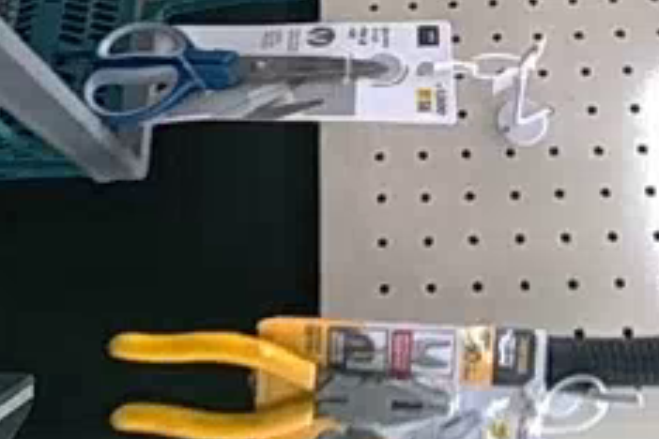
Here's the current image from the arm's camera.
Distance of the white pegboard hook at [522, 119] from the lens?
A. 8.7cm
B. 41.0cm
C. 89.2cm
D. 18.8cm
B. 41.0cm
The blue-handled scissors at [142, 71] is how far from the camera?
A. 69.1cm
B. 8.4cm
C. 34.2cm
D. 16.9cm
C. 34.2cm
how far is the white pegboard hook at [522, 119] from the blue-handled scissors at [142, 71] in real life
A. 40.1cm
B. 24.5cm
B. 24.5cm
